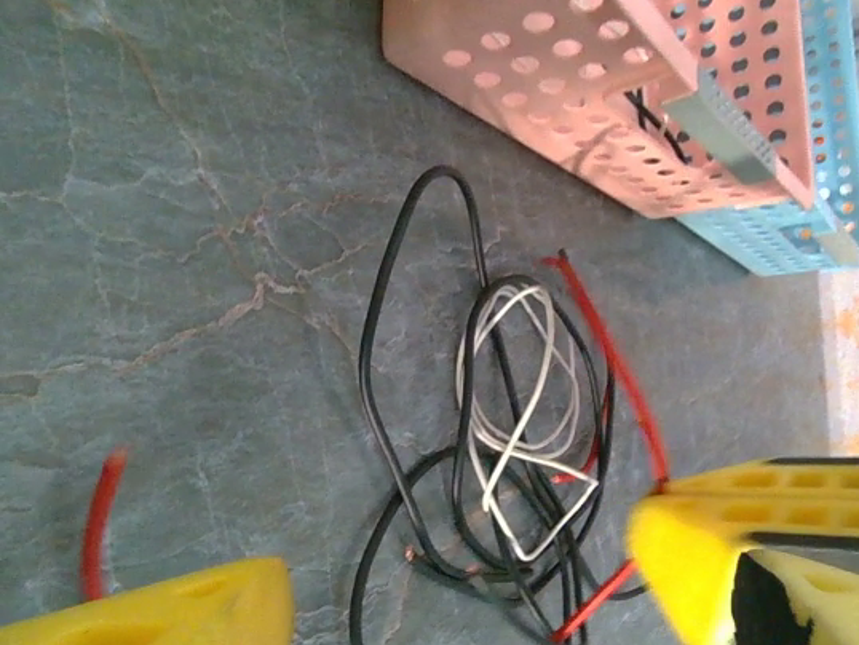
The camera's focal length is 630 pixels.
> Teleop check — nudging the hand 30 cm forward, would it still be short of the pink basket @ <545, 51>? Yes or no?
No.
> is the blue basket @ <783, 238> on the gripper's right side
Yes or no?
Yes.
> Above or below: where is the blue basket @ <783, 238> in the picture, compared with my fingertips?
Above.
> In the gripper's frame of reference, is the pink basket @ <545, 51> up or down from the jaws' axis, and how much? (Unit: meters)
0.072 up
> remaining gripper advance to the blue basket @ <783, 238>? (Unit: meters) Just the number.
0.317
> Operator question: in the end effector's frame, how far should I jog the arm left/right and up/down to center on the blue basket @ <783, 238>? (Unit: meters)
0.169 right and 0.034 down
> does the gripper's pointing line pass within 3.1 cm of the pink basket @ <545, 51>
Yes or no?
No.
